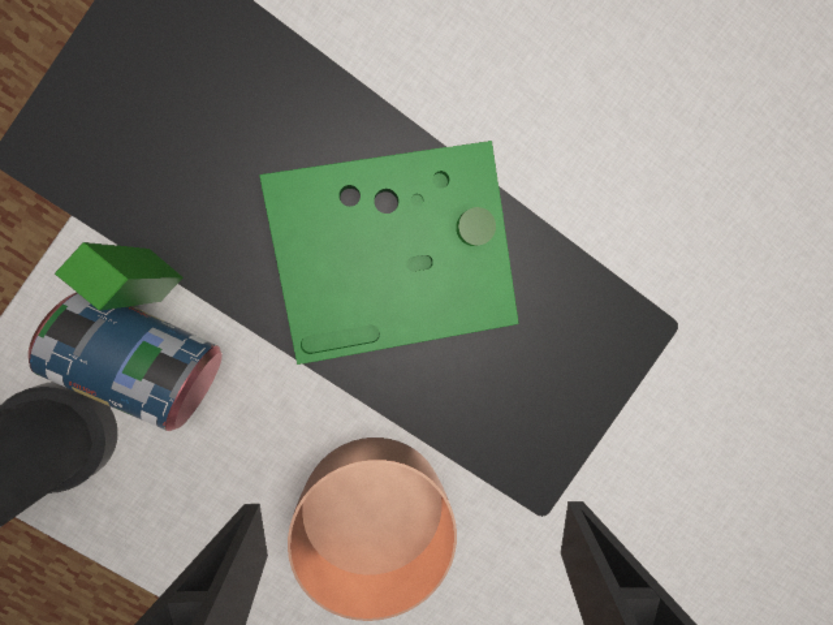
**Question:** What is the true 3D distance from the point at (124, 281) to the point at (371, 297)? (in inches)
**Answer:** 7.0 inches

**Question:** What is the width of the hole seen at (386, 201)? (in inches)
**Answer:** 0.8 inches

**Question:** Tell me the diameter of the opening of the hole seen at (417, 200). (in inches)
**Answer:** 0.4 inches

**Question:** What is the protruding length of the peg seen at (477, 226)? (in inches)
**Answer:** 0.5 inches

